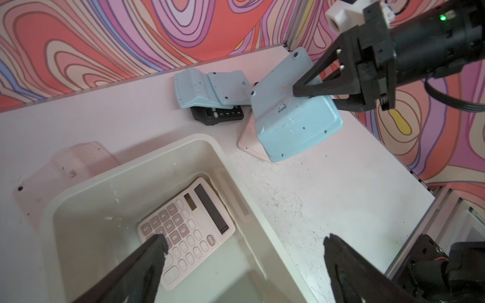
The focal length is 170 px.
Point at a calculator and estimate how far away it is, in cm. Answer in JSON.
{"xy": [192, 220], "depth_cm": 30.7}
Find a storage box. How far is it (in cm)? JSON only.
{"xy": [91, 217], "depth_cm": 23.7}
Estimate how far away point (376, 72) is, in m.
0.169
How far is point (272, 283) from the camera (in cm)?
26.0
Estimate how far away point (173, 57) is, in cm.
53.8
